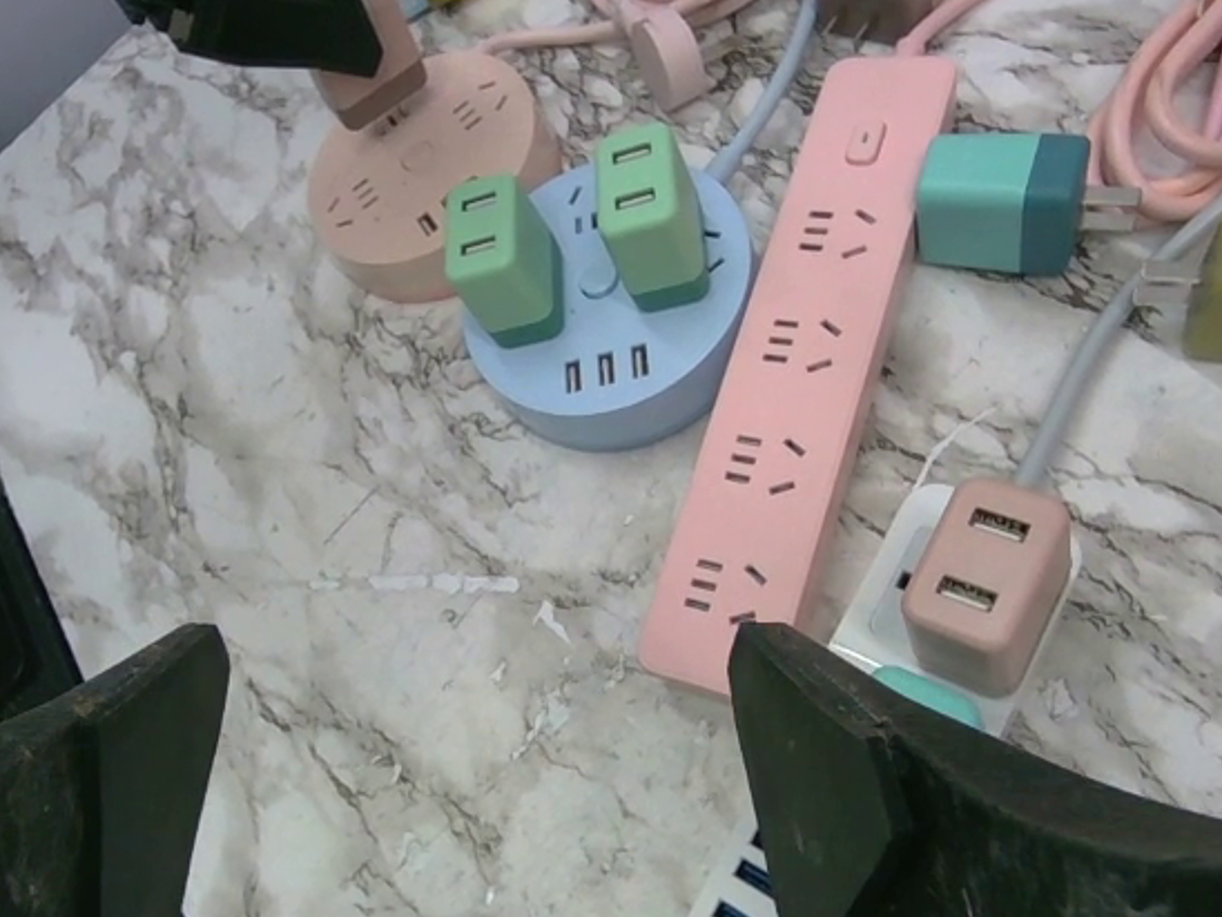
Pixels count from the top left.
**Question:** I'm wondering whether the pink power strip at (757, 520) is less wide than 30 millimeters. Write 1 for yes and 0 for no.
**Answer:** 0

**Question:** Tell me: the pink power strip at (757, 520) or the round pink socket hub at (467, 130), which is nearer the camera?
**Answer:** pink power strip

